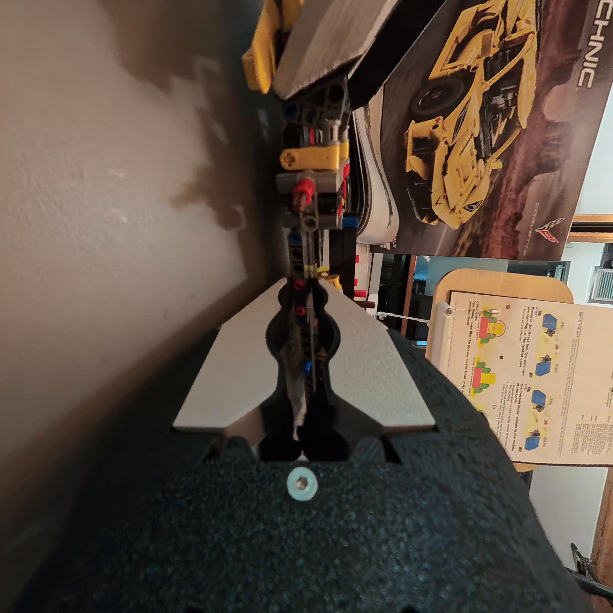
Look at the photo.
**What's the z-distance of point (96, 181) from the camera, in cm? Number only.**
6.3

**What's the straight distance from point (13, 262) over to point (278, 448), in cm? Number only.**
14.2

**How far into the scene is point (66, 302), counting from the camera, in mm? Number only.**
61

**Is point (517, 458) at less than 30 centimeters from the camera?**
No

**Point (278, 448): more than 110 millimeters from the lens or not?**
Yes

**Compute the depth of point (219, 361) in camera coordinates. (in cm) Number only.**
8.2

